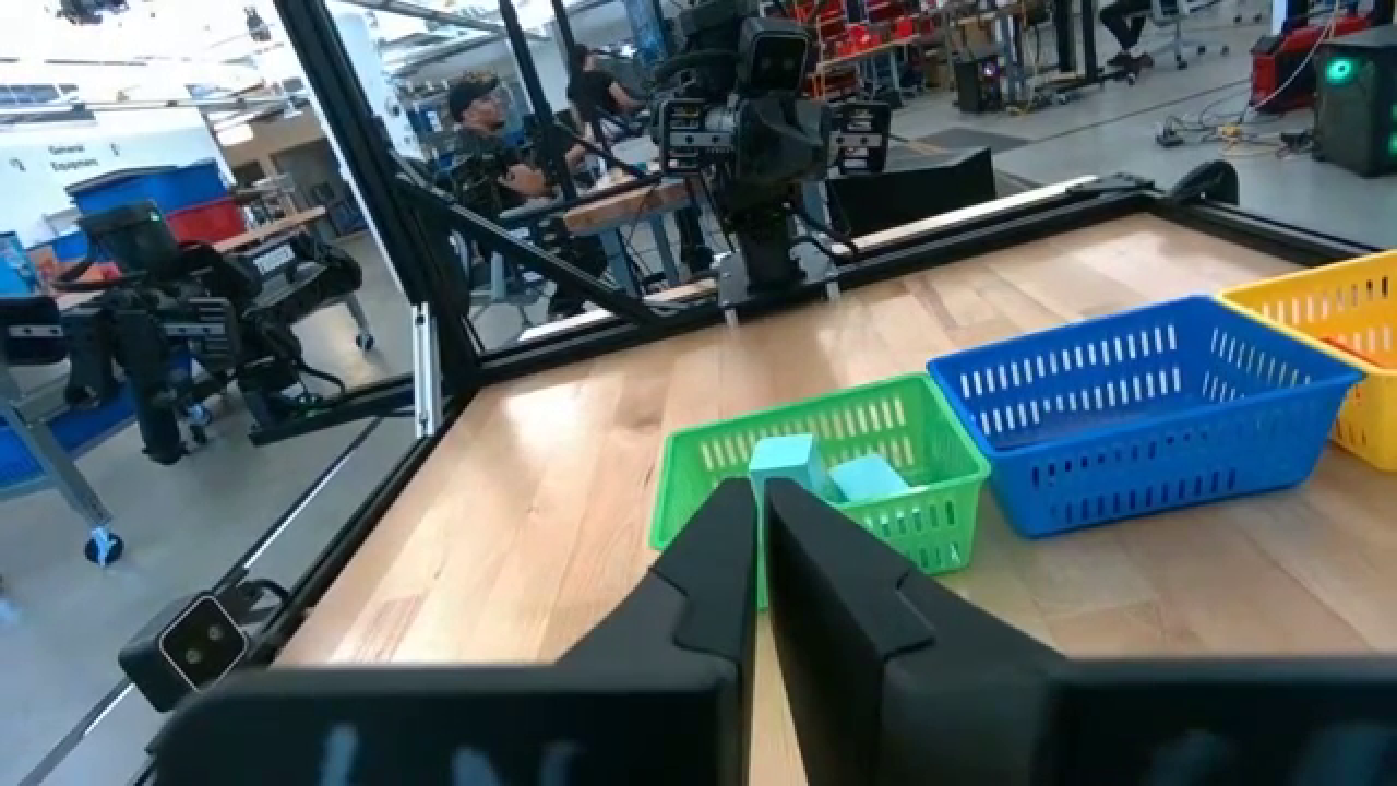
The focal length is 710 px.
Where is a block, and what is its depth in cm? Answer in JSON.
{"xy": [865, 479], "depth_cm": 34.9}
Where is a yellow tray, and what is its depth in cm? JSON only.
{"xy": [1326, 304], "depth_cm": 36.4}
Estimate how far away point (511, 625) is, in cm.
38.1
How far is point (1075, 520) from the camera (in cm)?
31.8
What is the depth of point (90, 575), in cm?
264.0
